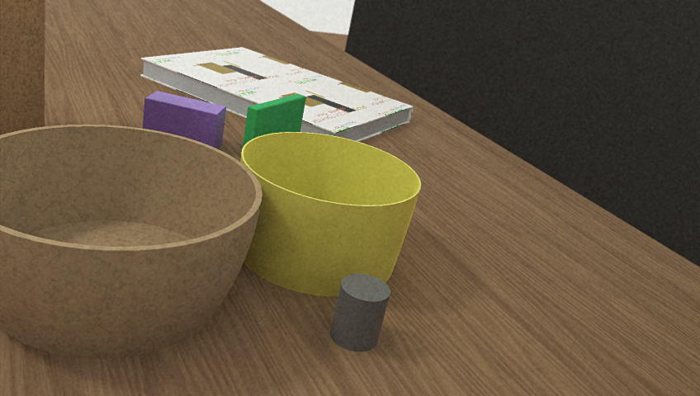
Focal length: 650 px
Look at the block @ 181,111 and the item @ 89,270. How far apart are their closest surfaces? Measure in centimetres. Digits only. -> 12.7
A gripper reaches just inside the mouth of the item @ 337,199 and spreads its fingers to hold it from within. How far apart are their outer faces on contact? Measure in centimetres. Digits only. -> 9.7
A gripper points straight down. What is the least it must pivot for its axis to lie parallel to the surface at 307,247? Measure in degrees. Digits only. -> 4
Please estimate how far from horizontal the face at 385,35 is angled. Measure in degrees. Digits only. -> 90
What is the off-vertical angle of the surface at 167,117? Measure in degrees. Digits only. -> 0
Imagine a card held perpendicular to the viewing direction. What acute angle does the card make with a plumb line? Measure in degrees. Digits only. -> 24
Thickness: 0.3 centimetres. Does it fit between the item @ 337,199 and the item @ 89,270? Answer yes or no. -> Yes
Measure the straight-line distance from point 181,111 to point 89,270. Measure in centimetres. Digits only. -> 25.5
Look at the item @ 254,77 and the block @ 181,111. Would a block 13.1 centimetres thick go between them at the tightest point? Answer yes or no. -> No
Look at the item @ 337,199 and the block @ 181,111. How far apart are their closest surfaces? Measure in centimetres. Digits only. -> 9.6
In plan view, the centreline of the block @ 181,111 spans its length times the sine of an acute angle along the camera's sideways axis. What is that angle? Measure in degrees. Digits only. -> 88
